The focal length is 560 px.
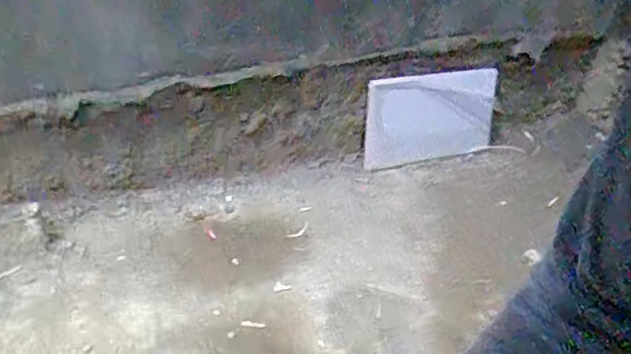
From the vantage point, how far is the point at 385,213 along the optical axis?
49.12 inches

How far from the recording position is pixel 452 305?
3.225 ft

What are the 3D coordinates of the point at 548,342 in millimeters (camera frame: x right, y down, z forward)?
(173, 122, 418)

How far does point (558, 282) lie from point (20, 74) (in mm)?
877

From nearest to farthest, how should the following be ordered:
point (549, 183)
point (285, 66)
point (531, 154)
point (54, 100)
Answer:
point (54, 100)
point (285, 66)
point (549, 183)
point (531, 154)

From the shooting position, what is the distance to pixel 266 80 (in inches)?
44.86

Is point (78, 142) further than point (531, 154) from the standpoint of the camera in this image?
No

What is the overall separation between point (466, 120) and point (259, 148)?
545 millimetres

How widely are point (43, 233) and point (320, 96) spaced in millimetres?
621

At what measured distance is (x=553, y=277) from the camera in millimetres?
430

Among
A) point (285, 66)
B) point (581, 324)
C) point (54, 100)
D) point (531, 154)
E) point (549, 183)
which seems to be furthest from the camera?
point (531, 154)

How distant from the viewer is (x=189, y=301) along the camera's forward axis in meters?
0.94

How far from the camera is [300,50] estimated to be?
108.0 cm

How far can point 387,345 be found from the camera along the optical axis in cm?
91.1

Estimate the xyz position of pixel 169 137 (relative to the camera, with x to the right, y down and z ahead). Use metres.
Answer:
(-0.296, -0.080, 1.149)

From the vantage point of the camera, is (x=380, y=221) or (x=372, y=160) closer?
(x=380, y=221)

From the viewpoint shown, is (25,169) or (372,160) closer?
(25,169)

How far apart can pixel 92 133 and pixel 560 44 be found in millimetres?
1173

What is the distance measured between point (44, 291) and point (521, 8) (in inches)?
46.64

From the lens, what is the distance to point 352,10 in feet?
3.47

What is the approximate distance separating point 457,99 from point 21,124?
3.194 ft

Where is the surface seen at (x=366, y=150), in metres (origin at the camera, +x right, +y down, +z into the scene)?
(0.122, -0.064, 1.341)

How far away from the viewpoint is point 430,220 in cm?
123.5
